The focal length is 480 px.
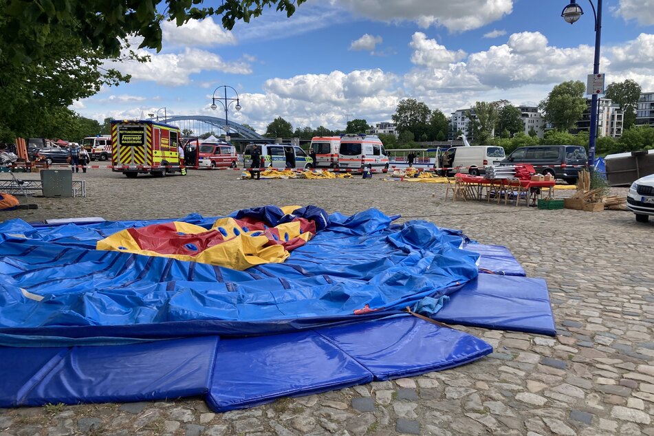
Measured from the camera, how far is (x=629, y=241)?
838 centimetres

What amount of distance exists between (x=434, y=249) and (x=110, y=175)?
84.3ft

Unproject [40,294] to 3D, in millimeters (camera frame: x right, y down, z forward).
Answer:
(-2598, 695, 4305)

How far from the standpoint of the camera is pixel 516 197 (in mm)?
14523

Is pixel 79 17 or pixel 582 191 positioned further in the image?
pixel 582 191

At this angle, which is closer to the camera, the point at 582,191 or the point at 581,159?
the point at 582,191

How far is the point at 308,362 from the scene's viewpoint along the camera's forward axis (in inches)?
132

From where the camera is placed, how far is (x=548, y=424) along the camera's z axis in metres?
2.70

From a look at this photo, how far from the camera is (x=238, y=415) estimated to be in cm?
275

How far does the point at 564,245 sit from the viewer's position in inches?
313

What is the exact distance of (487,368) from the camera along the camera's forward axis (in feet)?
11.2

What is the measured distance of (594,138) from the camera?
1540cm

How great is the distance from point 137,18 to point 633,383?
432 cm

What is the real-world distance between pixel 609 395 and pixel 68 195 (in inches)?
618

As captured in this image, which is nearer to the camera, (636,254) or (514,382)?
(514,382)

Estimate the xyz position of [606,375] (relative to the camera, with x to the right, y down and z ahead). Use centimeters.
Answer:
(196, 110, 333)

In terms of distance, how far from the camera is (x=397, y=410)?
112 inches

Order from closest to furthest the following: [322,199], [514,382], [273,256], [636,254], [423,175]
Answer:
[514,382] → [273,256] → [636,254] → [322,199] → [423,175]

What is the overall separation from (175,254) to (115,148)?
2060cm

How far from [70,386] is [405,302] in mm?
2780

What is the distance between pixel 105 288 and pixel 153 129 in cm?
2100

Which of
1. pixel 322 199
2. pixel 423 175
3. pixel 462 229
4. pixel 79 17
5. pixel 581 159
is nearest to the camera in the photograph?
pixel 79 17

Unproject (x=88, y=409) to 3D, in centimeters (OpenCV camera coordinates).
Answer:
(-138, 110, 274)
